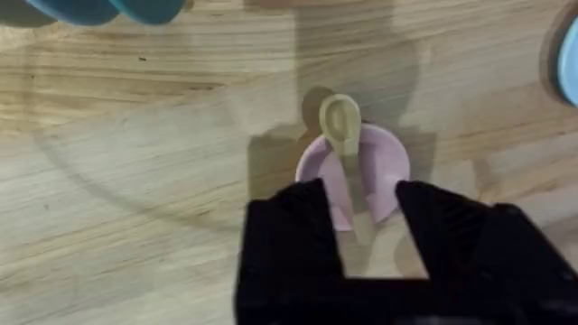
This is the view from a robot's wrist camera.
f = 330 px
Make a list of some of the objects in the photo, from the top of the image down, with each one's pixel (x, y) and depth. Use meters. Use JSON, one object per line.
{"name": "light blue plate", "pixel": [568, 56], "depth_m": 0.212}
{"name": "wooden spoon", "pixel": [340, 116], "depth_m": 0.203}
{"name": "pink bowl", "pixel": [384, 161], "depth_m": 0.226}

